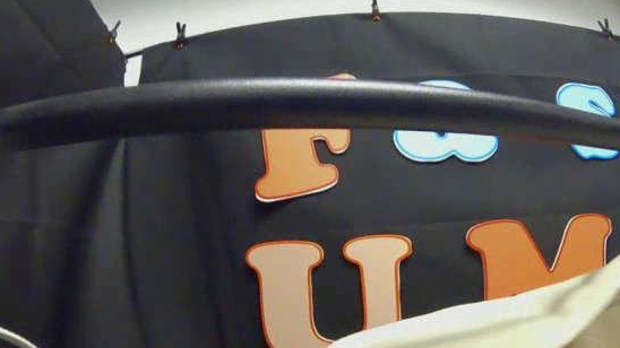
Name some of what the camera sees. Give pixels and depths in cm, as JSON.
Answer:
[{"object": "black rail", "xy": [246, 107], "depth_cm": 13.0}]

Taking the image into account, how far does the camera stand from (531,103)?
0.486 ft

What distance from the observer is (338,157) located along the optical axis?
2.669 ft

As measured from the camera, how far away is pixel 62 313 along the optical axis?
1.665 ft

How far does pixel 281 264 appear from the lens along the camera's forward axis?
29.21 inches

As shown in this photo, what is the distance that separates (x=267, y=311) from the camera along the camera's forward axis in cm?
71.7

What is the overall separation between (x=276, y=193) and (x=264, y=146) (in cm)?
13.9

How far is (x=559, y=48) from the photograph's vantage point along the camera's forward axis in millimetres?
866

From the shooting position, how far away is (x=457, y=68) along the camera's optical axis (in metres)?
0.88

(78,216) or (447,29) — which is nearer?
(78,216)

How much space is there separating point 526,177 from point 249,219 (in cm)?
64.9

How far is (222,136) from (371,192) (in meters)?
0.40

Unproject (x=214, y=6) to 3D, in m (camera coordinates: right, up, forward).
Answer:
(-0.332, 0.669, 1.099)

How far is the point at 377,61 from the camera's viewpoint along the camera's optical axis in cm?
92.3

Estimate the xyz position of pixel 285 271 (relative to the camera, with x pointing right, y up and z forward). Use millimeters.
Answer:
(-53, -233, 736)

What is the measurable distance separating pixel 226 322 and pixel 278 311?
0.14 metres

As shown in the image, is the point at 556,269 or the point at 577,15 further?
the point at 577,15

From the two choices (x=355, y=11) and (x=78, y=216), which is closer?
(x=78, y=216)
